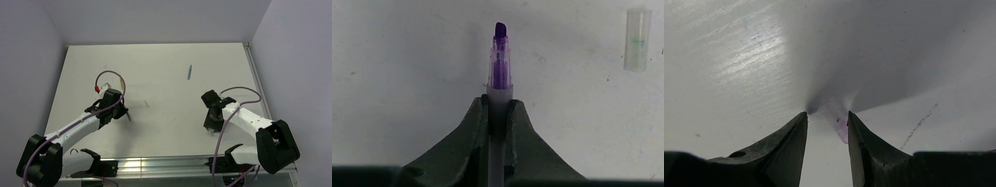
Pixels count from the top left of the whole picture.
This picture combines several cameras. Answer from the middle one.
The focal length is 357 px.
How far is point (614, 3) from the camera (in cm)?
21.2
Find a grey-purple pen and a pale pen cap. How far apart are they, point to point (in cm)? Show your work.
Grey-purple pen: at (499, 70), depth ≈ 14.0 cm
Pale pen cap: at (638, 38), depth ≈ 22.8 cm
Gap in the image plane ≈ 8.8 cm
Depth gap = 22.8 - 14.0 = 8.8 cm
Total distance = sqrt(gap in the image plane^2 + depth gap^2) = sqrt(8.8^2 + 8.8^2) = 12.4 cm
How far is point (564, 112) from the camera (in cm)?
21.9
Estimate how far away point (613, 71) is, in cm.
22.7
